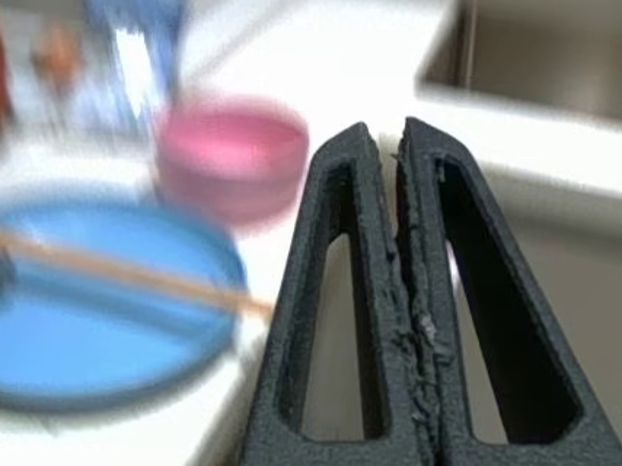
Looking at this photo, is the plate near (69, 296) farther from the camera than pixel (254, 57)? Answer in JSON.

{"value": false}

Can you tell me which is farther away, pixel (225, 318) or pixel (593, 289)? Answer in JSON.

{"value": "pixel (593, 289)"}

Range to pixel (369, 19)? (Unit: cm) Answer in JSON.

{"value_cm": 111}

What is the true 3D distance from pixel (369, 19) to the plate near (69, 296)? (Unit: cm) Answer in JSON.

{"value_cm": 65}

How far back from the lens is pixel (482, 26)? (Unit: cm) Answer in JSON.

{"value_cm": 119}

distance camera pixel (190, 140)
(Unit: cm) Answer in JSON.

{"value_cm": 70}

Please tell me the depth of pixel (561, 56) as seen from the camera. (Unit: cm) Answer in JSON.

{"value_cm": 118}

